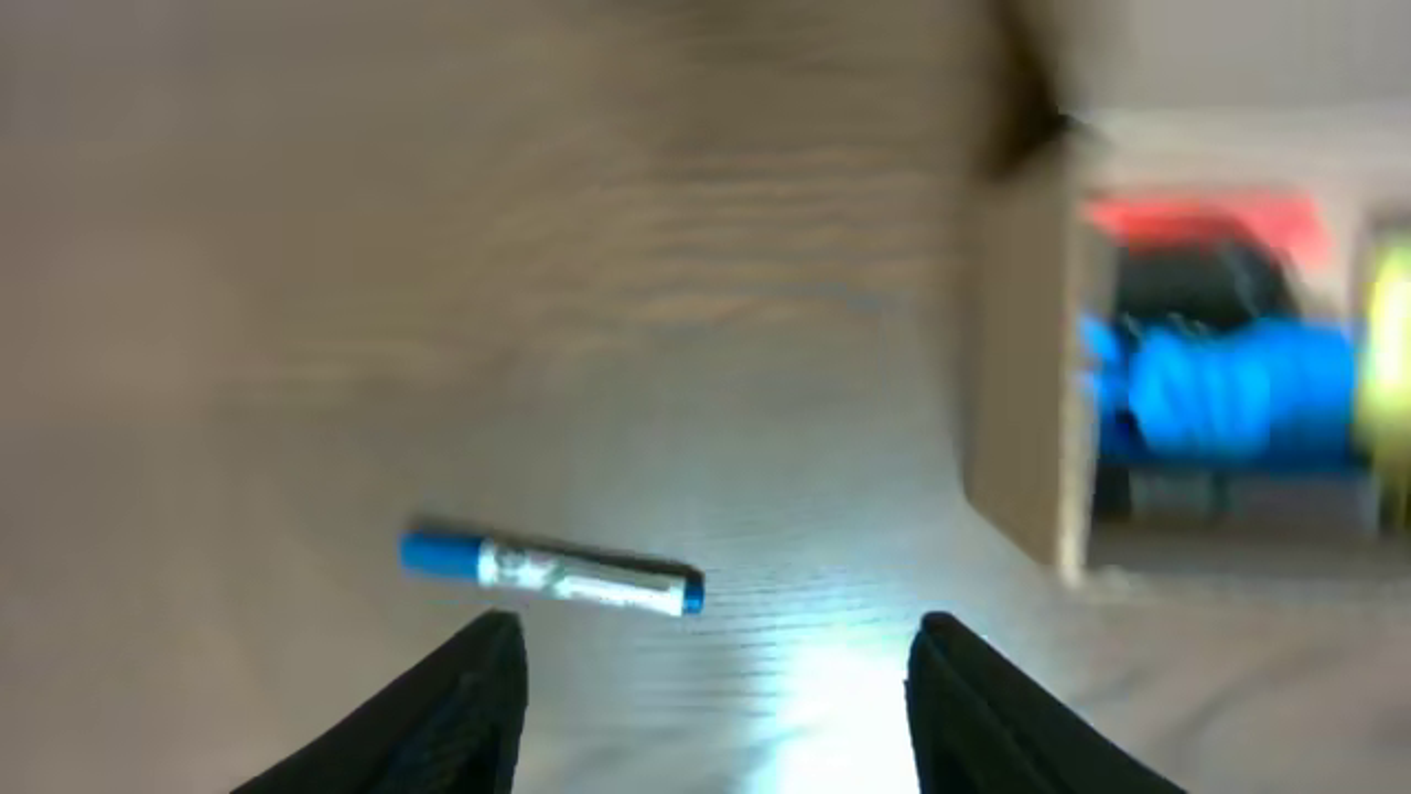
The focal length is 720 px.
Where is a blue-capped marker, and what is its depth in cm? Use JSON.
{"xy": [472, 559], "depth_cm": 32.1}
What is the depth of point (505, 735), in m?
0.09
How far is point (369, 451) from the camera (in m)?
0.33
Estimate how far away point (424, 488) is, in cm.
33.2
